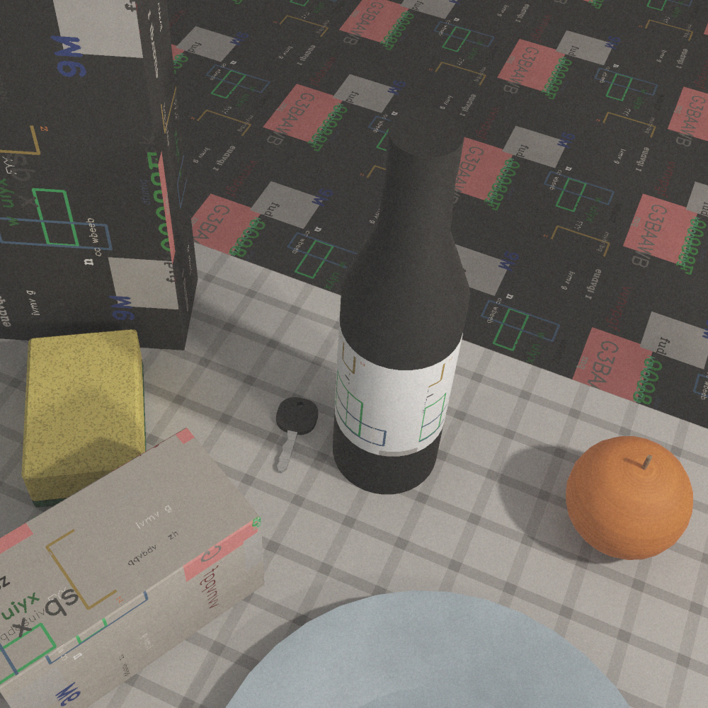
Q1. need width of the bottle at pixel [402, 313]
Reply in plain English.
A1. 5.8 centimeters or so.

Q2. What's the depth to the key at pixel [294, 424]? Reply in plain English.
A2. Somewhere near 57.8 centimeters.

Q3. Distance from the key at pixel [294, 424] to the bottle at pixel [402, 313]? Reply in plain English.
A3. 15.9 centimeters or so.

